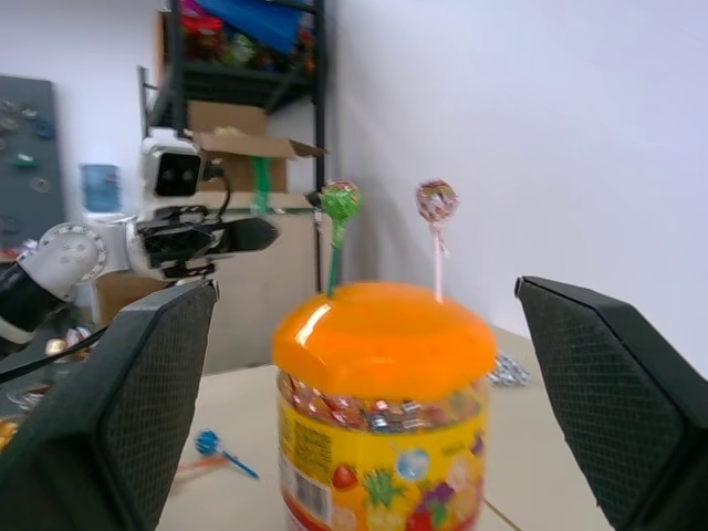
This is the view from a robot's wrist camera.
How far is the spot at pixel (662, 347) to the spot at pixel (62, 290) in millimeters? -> Around 453 mm.
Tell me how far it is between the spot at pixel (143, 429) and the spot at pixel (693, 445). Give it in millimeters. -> Around 75 mm.
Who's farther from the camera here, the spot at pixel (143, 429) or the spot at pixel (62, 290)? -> The spot at pixel (62, 290).
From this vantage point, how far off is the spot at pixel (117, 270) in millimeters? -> Around 422 mm.
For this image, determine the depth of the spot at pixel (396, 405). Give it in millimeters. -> Around 243 mm.
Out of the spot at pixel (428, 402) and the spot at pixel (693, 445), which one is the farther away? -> The spot at pixel (428, 402).
